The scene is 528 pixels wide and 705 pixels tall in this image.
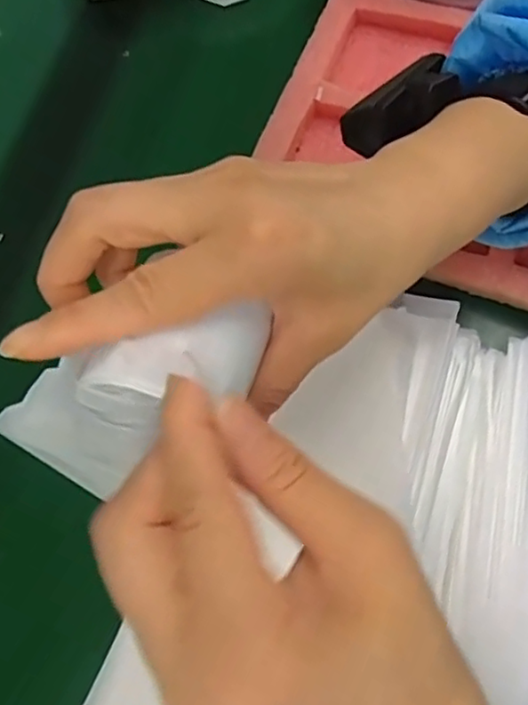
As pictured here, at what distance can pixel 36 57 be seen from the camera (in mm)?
528

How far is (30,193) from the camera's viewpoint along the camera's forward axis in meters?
0.633

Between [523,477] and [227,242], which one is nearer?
[227,242]

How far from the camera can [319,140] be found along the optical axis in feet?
1.354

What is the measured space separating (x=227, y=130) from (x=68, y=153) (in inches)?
6.09

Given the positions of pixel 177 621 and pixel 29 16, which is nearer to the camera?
pixel 177 621

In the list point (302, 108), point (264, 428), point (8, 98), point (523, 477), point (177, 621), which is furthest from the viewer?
point (8, 98)

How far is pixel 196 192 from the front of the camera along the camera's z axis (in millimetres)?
204

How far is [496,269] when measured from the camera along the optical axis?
356 millimetres

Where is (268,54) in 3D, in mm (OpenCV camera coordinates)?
(3, -264, 534)

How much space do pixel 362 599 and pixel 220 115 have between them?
1.652 feet

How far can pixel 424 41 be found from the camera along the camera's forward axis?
41.4 cm

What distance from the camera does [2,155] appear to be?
1.946ft

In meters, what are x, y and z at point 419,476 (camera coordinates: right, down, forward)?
(0.083, 0.064, 0.343)

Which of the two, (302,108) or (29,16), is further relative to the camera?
(29,16)

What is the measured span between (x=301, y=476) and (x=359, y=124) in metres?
0.190

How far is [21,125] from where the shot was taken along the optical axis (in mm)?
579

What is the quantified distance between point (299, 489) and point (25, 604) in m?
0.744

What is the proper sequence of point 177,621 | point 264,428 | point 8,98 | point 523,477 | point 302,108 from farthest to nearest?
point 8,98 > point 302,108 > point 523,477 > point 264,428 > point 177,621

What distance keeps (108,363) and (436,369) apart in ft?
0.678

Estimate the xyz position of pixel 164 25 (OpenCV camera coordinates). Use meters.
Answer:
(-0.085, -0.277, 0.512)

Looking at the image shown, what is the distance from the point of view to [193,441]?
0.597 ft

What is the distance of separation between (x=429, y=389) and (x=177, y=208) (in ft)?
0.664
